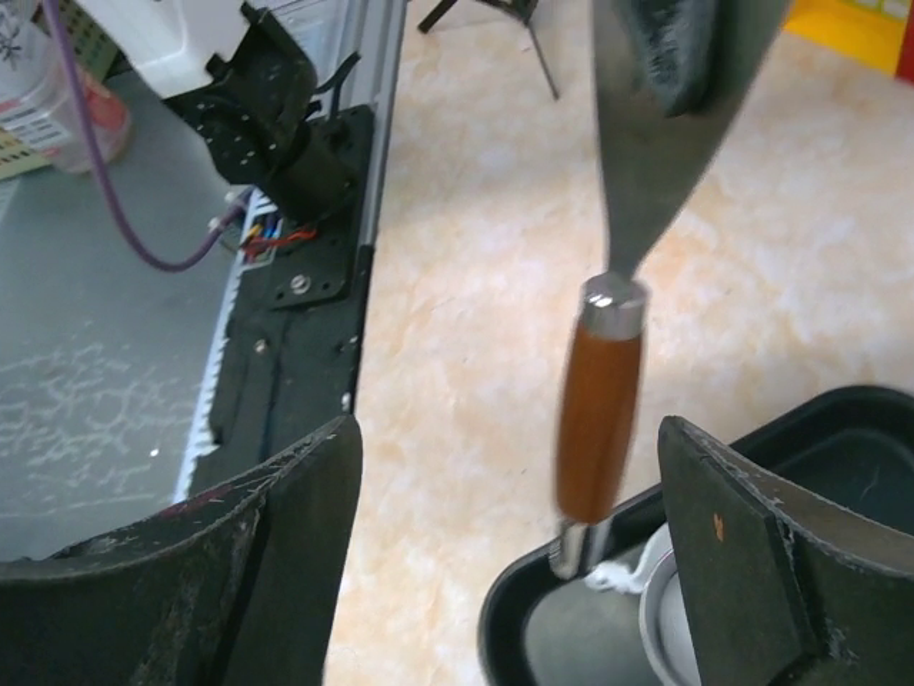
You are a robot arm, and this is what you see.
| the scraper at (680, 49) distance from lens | 12.2 centimetres |
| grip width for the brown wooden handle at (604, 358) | 2.2 centimetres |
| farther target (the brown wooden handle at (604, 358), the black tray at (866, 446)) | the black tray |
